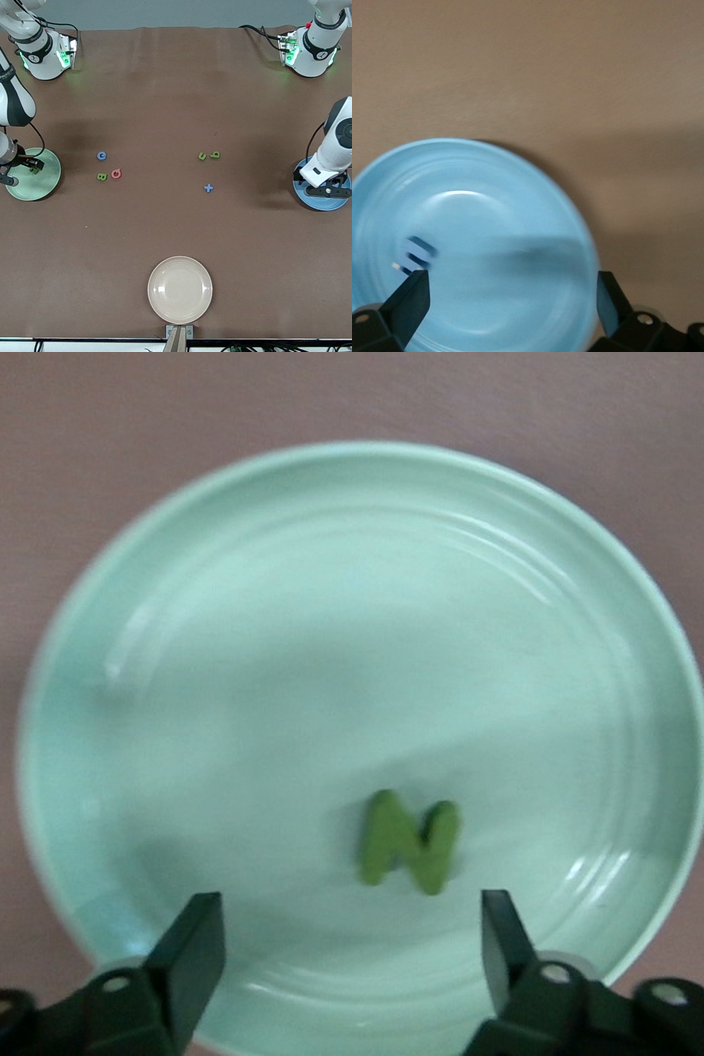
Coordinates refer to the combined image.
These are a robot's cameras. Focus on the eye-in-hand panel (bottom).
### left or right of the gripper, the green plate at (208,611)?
Left.

